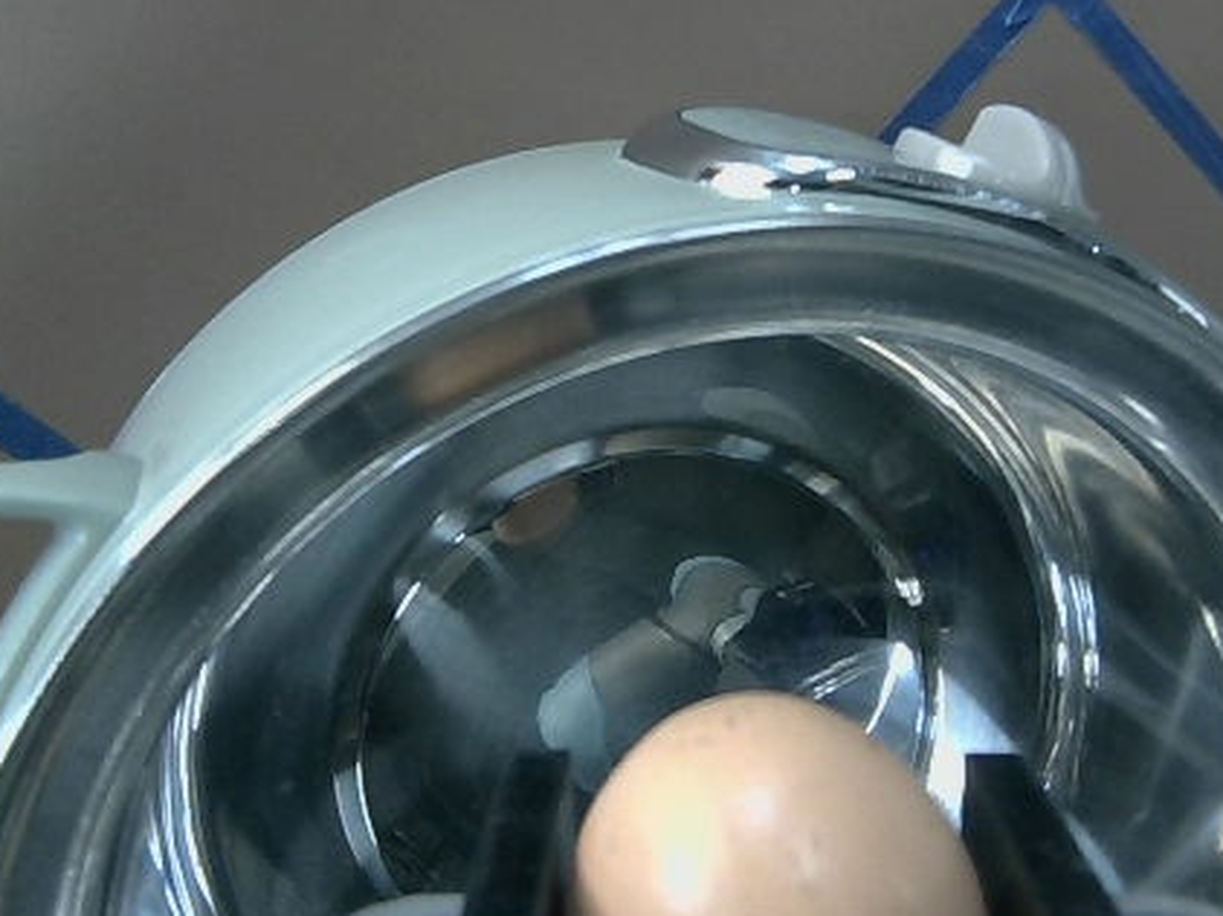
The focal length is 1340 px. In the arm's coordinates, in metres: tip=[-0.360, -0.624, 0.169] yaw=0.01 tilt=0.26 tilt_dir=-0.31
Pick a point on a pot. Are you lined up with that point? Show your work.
Pot: at (604, 433)
Where the gripper would land: (577, 530)
Gap right in the image ≈ 0.006 m
Gap up in the image ≈ 0.020 m
Image right, in the arm's axes = (cos(yaw), sin(yaw)) = (cos(0.01), sin(0.01)) = (1.000, 0.010)
Image up, in the arm's axes = (-sin(yaw), cos(yaw)) = (-0.010, 1.000)
Move = gap right * image right + gap up * image up = 0.006 * (1.000, 0.010) + 0.020 * (-0.010, 1.000) = (0.006, 0.020) m
Target = tip + move = (-0.360, -0.624) + (0.006, 0.020) = (-0.354, -0.604) m
Length of the move = sqrt(0.006^2 + 0.020^2) = 0.021 m
Lined up (within 0.02 m)? 0.021 >= 0.02, so no
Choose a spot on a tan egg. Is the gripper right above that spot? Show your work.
Tan egg: at (778, 888)
Where the gripper would land: (577, 530)
Gap right in the image ≈ -0.009 m (as if seen from straight overhead; perspective puts the point's pixel right of the landing spot)
Gap up in the image ≈ 0.014 m (as if seen from straight overhead; perspective puts the point's pixel below the landing spot)
Image right, in the arm's axes = (cos(yaw), sin(yaw)) = (cos(0.01), sin(0.01)) = (1.000, 0.010)
Image up, in the arm's axes = (-sin(yaw), cos(yaw)) = (-0.010, 1.000)
Move = gap right * image right + gap up * image up = -0.009 * (1.000, 0.010) + 0.014 * (-0.010, 1.000) = (-0.009, 0.014) m
Target = tip + move = (-0.360, -0.624) + (-0.009, 0.014) = (-0.369, -0.610) m
Length of the move = sqrt((-0.009)^2 + 0.014^2) = 0.017 m
Lined up (within 0.02 m)? 0.017 < 0.02, so yes
